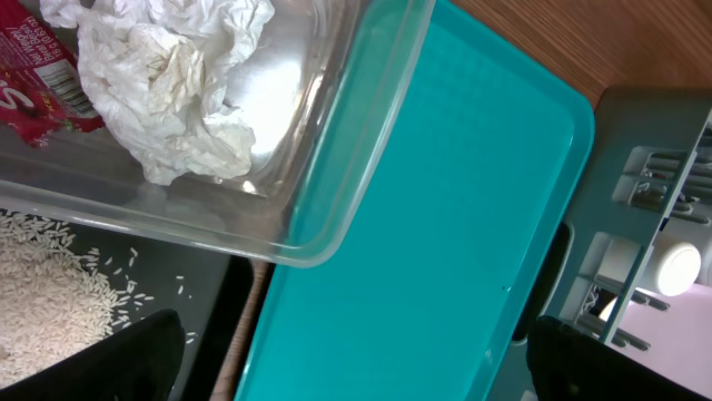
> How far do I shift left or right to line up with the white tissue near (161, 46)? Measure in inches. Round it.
For the white tissue near (161, 46): 4 in left.
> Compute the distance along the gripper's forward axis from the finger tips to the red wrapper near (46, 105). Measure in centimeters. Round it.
10 cm forward.
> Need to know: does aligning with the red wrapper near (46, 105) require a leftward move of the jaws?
Yes.
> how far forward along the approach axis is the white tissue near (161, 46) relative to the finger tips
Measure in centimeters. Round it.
12 cm in the pointing direction.
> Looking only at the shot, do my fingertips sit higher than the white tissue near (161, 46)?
No.
